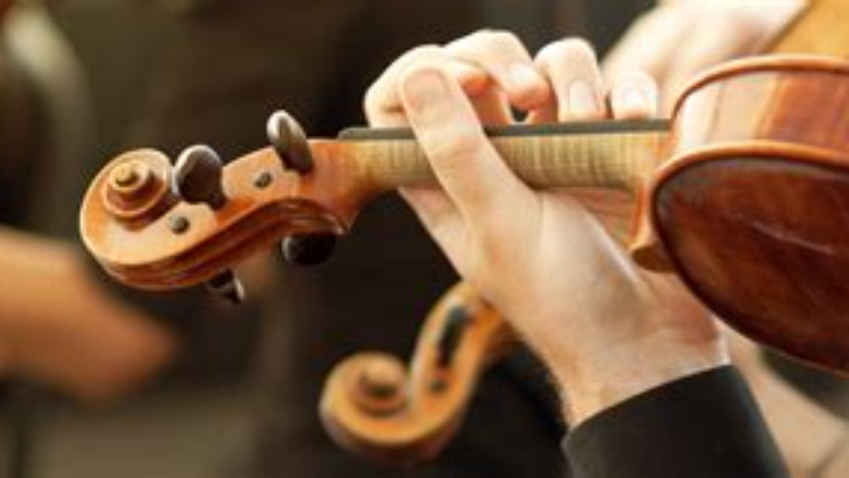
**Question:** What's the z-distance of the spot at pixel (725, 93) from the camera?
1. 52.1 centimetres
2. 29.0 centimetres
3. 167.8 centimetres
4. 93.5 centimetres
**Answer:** 3. 167.8 centimetres

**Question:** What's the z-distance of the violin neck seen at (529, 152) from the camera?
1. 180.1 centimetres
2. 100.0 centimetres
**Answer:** 1. 180.1 centimetres

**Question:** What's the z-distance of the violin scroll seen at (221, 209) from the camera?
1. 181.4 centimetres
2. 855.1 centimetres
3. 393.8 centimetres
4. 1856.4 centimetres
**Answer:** 1. 181.4 centimetres

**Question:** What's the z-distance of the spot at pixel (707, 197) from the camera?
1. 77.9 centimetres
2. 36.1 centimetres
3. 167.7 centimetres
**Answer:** 3. 167.7 centimetres

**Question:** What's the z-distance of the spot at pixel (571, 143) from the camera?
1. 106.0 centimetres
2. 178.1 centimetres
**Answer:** 2. 178.1 centimetres

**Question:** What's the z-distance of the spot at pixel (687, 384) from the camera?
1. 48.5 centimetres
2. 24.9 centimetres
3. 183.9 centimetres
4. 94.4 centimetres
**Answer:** 3. 183.9 centimetres

